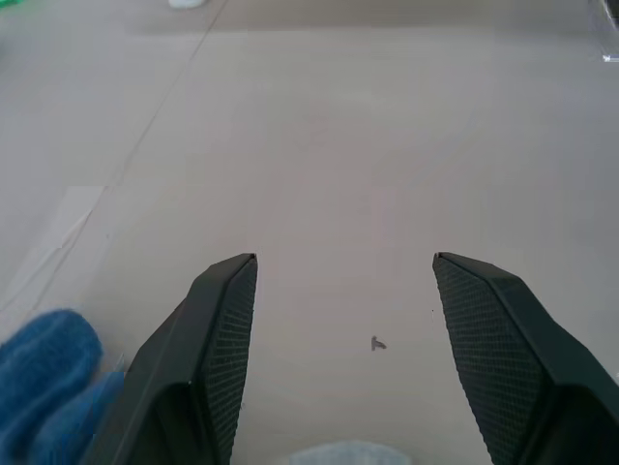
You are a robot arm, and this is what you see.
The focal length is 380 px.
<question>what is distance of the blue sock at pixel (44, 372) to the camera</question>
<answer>Approximately 0.179 m</answer>
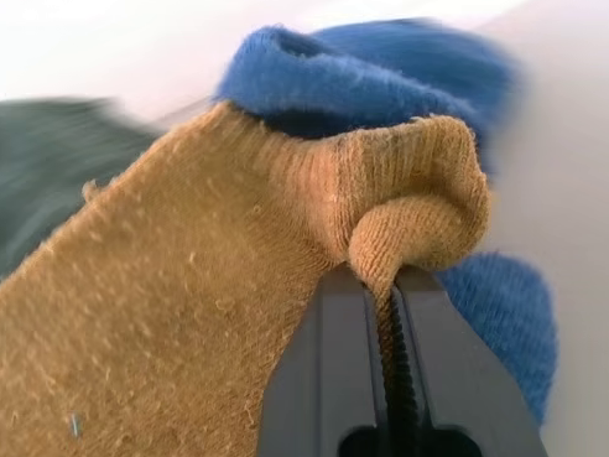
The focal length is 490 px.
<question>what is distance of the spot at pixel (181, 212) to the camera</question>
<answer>Approximately 0.099 m</answer>
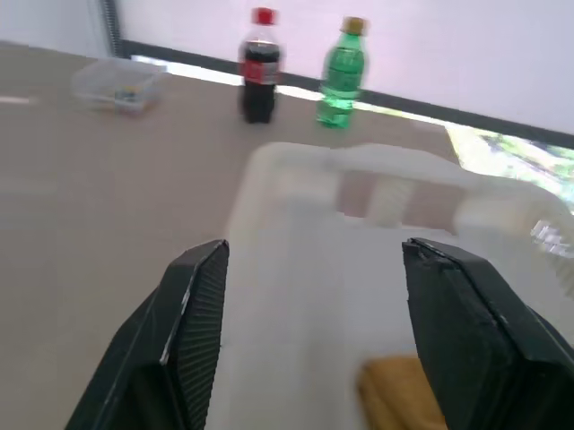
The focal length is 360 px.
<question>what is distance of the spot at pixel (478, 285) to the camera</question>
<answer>Approximately 0.069 m</answer>
